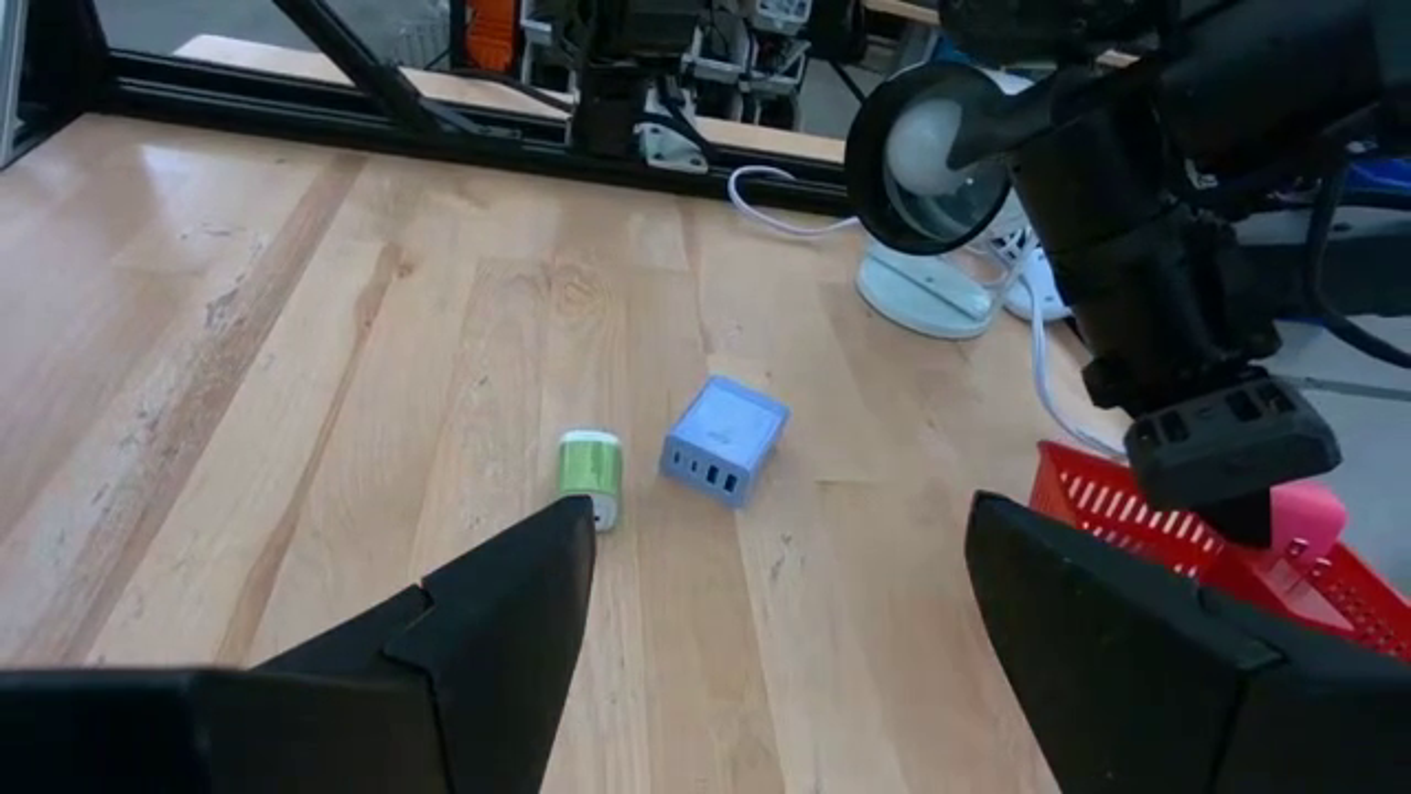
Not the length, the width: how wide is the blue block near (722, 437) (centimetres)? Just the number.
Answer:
4.3
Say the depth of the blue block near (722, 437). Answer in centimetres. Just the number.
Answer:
33.2
